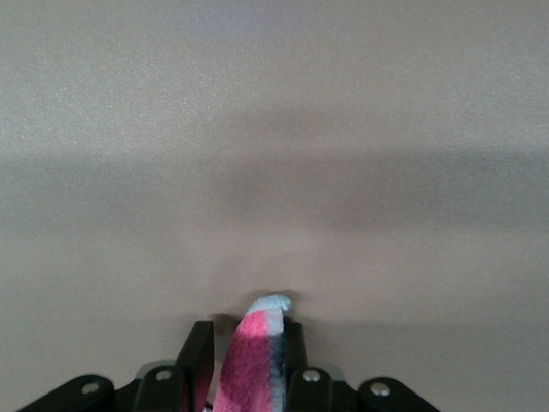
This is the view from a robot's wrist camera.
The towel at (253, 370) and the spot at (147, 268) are 6cm apart.
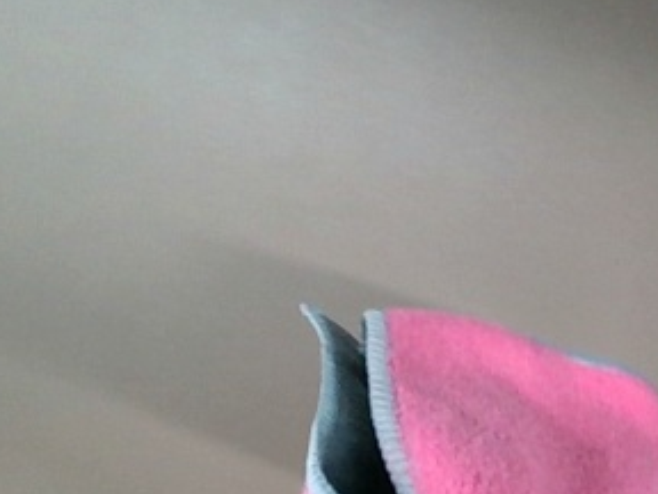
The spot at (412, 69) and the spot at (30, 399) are 29cm apart.
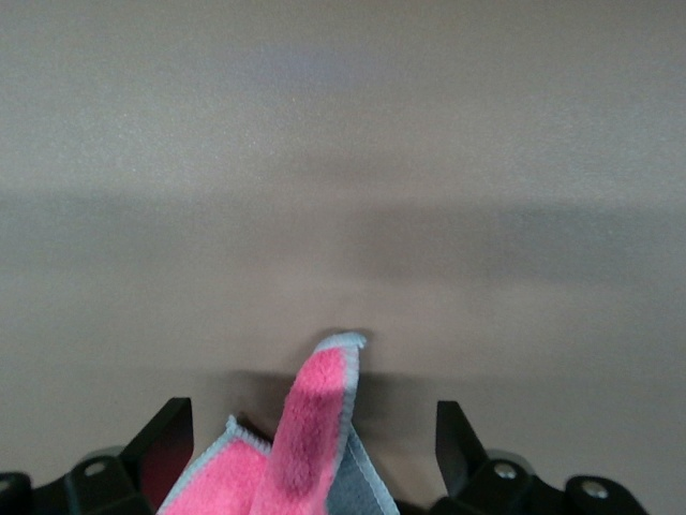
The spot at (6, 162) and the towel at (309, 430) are 16cm apart.
